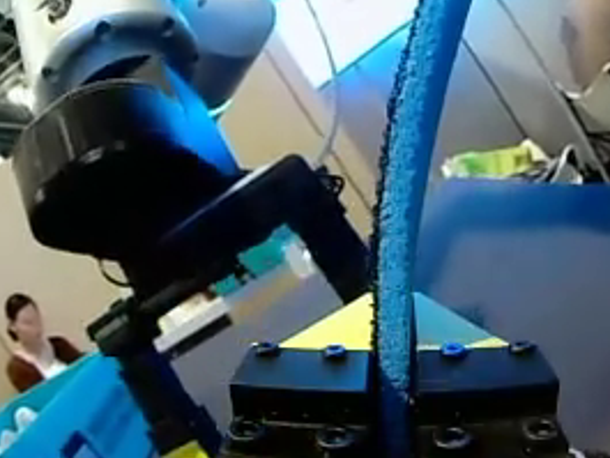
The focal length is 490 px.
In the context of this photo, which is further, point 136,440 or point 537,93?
point 537,93

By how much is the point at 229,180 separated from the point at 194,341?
1793 millimetres

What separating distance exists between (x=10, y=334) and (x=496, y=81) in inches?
104.04

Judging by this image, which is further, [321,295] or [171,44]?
[321,295]

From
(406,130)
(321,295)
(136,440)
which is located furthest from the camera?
(321,295)

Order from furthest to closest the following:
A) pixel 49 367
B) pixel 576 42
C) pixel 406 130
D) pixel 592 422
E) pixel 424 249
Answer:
pixel 49 367
pixel 576 42
pixel 424 249
pixel 592 422
pixel 406 130

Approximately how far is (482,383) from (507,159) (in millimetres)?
1712

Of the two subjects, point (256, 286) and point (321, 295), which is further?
point (256, 286)

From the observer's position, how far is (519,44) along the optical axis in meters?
1.804

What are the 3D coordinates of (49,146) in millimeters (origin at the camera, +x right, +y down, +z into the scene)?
(-82, -21, 138)

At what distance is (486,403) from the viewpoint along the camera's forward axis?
0.070 metres

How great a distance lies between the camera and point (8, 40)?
5.113m

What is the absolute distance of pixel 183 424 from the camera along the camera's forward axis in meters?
0.195

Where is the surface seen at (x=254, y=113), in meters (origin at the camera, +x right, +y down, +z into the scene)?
(-0.252, -0.547, 2.312)

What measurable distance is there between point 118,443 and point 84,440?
0.214 feet

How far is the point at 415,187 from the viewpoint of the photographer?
78 mm

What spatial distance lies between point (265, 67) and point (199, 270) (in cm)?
220.3

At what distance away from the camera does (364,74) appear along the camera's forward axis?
6.660ft

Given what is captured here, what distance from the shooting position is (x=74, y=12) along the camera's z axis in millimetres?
197

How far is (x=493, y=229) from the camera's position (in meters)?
0.581

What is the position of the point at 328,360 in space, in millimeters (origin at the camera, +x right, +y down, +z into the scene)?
(3, 23, 83)

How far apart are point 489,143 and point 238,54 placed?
198.2 cm

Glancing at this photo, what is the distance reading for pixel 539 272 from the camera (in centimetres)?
40.8
